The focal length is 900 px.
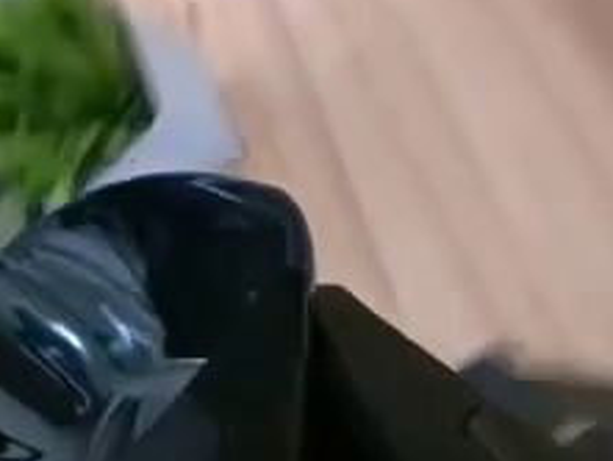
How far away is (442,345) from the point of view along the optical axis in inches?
13.93

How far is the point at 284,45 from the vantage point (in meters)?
0.434

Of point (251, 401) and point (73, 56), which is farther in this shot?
point (73, 56)

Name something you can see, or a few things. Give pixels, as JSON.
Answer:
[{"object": "glossy black mini plate", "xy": [123, 323]}]

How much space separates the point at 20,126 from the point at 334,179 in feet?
0.449

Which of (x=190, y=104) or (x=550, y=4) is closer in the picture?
(x=550, y=4)

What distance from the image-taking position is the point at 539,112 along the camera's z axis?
346mm

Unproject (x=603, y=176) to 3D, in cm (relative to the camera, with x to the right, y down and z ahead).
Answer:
(10.4, -2.0, 32.7)

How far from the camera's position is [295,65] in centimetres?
42.6

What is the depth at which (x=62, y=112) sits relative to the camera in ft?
1.175

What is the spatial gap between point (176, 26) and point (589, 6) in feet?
0.757

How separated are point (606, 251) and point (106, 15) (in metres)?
0.216

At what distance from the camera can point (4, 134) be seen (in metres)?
0.353

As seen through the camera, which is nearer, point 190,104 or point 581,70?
point 581,70

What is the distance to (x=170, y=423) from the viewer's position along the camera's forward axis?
0.071 metres

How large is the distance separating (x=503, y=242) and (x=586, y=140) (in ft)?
0.157

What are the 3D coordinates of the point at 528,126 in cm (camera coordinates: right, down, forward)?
(8.3, -4.0, 34.8)

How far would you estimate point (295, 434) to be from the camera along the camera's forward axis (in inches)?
2.77
